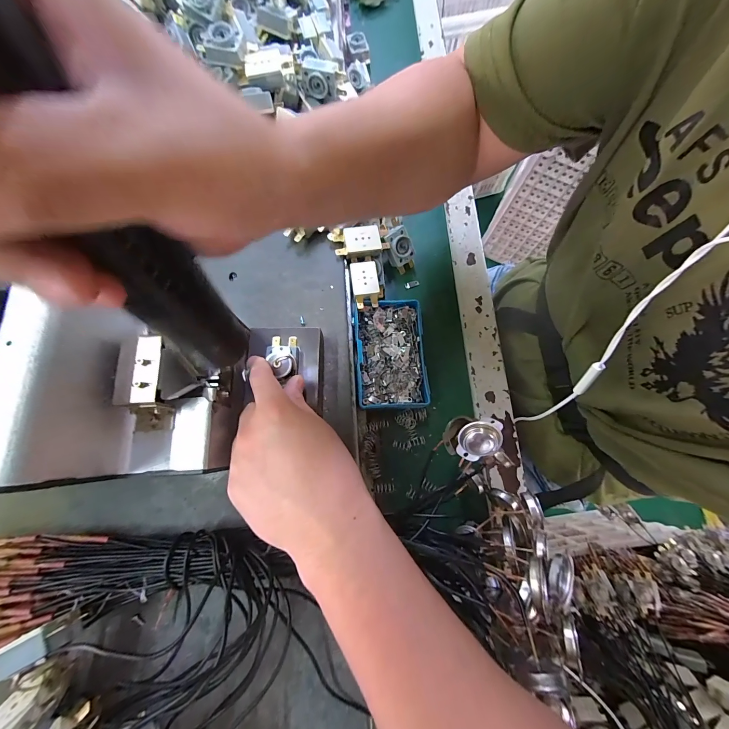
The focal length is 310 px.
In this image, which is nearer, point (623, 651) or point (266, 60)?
point (266, 60)

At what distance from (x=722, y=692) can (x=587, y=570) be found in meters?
0.176

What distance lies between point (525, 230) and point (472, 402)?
0.887 metres

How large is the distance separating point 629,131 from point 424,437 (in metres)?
0.278

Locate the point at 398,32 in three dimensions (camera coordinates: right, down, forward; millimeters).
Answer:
(54, -532, 498)

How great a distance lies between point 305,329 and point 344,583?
0.202 meters

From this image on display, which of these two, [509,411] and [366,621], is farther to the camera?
[509,411]

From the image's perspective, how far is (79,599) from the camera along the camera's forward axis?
0.231 meters

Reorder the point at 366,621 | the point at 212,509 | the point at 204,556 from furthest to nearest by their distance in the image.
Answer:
the point at 212,509, the point at 204,556, the point at 366,621

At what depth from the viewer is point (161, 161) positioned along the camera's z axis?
0.075m

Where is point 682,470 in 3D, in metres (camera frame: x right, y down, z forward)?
(0.183, 0.061, 0.180)

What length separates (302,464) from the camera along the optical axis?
0.187 m

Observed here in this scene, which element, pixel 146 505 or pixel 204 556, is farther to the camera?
pixel 146 505

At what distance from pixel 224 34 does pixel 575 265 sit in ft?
1.331

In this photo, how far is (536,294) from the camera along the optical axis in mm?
360

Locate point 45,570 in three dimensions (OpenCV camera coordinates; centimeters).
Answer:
(-24.2, 15.6, 23.6)

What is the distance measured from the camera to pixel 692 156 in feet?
0.550

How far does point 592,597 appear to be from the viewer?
49.5cm

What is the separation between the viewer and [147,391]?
0.196 m

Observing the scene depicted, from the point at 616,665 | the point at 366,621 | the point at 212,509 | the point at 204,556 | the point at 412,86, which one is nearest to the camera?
the point at 366,621

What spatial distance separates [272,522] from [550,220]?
1.073 metres

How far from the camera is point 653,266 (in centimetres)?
20.6

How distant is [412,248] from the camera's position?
1.155ft
